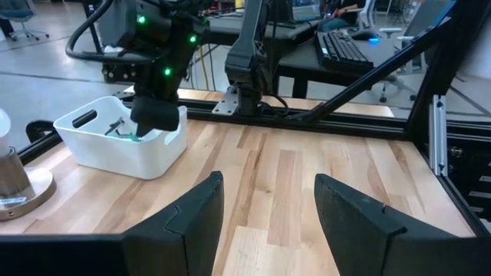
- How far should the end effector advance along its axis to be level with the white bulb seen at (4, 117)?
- about 8.4 inches
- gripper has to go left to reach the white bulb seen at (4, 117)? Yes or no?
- yes
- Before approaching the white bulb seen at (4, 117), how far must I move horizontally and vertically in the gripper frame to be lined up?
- left: 12.9 inches, down: 1.0 inches
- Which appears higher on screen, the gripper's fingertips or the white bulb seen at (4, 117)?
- the white bulb seen at (4, 117)
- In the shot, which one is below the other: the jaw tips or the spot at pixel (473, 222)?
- the spot at pixel (473, 222)
